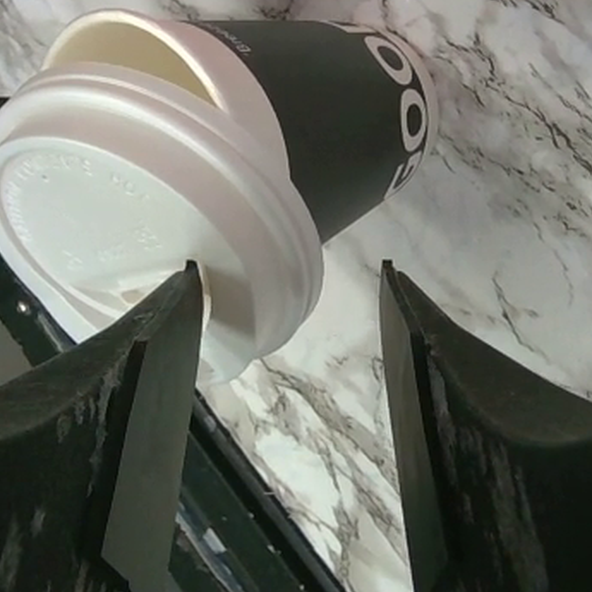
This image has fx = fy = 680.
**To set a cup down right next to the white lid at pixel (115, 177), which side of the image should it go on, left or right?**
left

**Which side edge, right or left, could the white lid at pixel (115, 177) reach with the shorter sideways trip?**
left

